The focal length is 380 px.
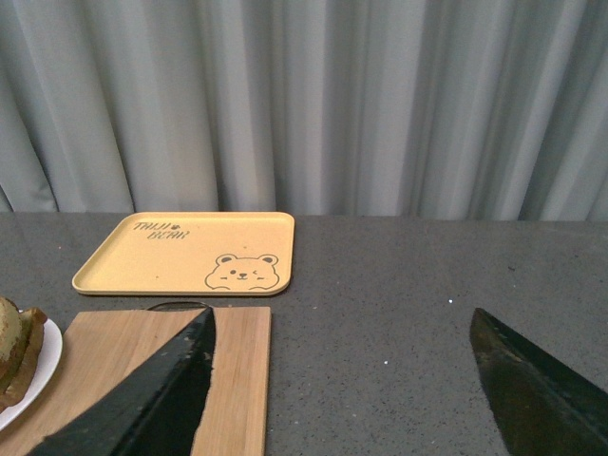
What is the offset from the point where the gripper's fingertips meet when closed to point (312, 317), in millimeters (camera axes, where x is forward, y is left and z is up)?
(378, -2, -85)

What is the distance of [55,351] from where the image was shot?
15.64 inches

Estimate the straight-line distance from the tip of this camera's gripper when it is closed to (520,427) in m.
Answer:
0.047

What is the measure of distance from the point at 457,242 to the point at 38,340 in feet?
1.968

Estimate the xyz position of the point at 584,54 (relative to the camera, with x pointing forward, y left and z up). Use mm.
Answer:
(592, -442, 281)

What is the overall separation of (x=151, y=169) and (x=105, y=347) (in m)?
0.362

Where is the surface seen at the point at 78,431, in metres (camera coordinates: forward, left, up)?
(0.060, 0.036, -0.032)

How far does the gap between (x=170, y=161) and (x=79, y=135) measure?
0.504ft

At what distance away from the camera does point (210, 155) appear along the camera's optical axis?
0.682m

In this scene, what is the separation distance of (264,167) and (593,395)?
2.143 feet

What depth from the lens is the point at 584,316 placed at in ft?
1.574

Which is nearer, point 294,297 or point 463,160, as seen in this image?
point 294,297

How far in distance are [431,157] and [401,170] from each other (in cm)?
7.1

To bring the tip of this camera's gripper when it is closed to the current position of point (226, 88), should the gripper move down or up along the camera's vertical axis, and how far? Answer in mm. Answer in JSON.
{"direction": "up", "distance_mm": 258}

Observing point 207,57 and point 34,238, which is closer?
point 207,57

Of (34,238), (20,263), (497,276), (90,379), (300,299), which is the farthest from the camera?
(34,238)

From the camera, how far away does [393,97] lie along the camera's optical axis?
0.621 metres

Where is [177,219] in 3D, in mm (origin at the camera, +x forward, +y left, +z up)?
(708, 239, 24)

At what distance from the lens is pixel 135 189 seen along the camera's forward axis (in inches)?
28.34

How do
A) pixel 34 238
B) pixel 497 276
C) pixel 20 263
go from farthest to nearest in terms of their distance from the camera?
pixel 34 238
pixel 20 263
pixel 497 276

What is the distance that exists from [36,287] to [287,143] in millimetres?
457

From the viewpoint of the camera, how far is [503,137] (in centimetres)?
67.4

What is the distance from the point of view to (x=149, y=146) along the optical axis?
657 millimetres

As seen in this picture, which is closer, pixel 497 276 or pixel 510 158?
pixel 497 276

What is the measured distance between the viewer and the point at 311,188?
2.349 ft

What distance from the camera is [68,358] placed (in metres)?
0.407

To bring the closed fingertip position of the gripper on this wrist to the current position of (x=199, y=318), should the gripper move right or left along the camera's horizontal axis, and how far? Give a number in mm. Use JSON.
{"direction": "left", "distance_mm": 33}
